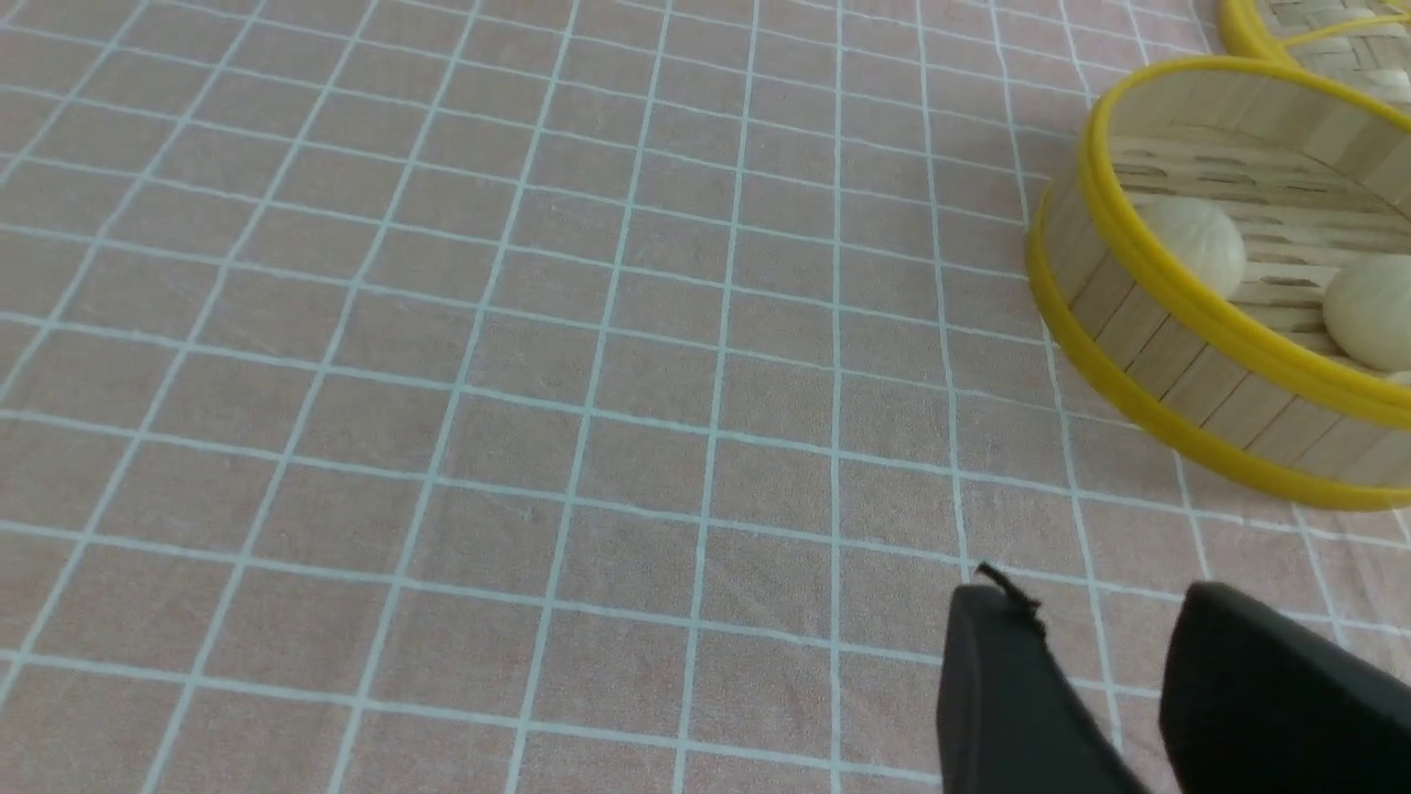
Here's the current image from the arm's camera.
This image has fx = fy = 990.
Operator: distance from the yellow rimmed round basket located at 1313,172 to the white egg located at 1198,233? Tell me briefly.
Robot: approx 16.8 centimeters
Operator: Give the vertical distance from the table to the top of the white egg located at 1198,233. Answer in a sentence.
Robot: Its top is 6.6 centimeters up.
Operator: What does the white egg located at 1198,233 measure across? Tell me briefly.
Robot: roughly 4.5 centimeters
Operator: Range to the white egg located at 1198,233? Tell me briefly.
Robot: Somewhere near 40.2 centimeters.
